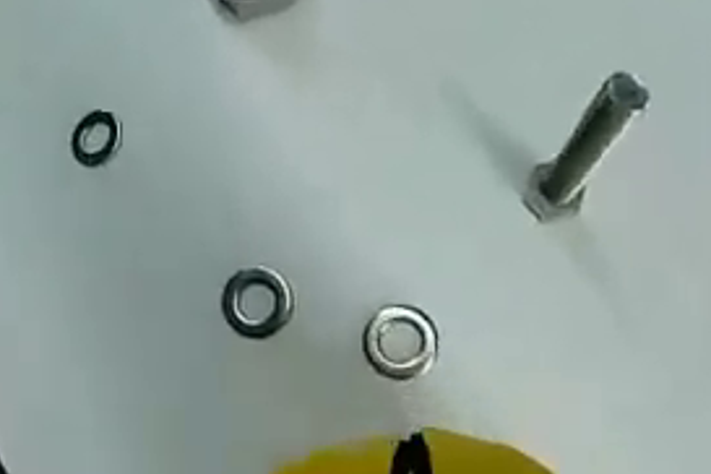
will need to grip the washer located at <394, 319>, how wide is it
Report lengths in cm.

~1.8 centimetres

Work out how far the washer located at <394, 319> is from the camera's viewpoint. Report lengths in cm.

~14.2 centimetres

